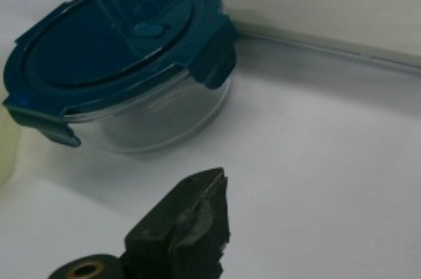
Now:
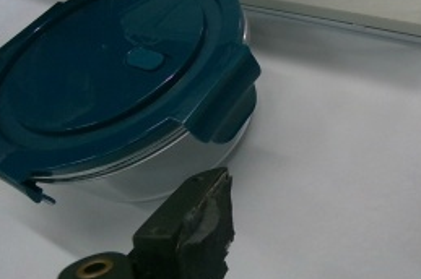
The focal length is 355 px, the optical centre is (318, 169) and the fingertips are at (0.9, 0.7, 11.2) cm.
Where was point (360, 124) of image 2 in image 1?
[360, 145]
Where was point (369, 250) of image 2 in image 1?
[370, 258]
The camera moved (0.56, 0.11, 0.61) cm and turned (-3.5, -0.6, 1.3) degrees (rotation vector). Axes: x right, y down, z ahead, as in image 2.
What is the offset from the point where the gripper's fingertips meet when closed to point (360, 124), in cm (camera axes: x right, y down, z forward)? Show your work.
Match in image 1: (360, 145)
Lens distortion: small
Corrected for the turn = (360, 145) rotated by (3.5, 0.6, -1.3) degrees = (363, 122)
Disparity in x = 363 - 360 = 3 px, too small to triangulate
Depth ≈ 21.9 cm
Right of the camera = (x - centre x) * depth / focal length = (360 - 318) * 21.9 / 355 = 2.6 cm
Down from the camera = (y - centre y) * depth / focal length = (124 - 169) * 21.9 / 355 = -2.8 cm
From the fingertips = (right, down, depth) - fingertips = (2.6, -2.8, 21.9) - (0.9, 0.7, 11.2) = (1.7, -3.5, 10.7) cm
Between the fingers? no
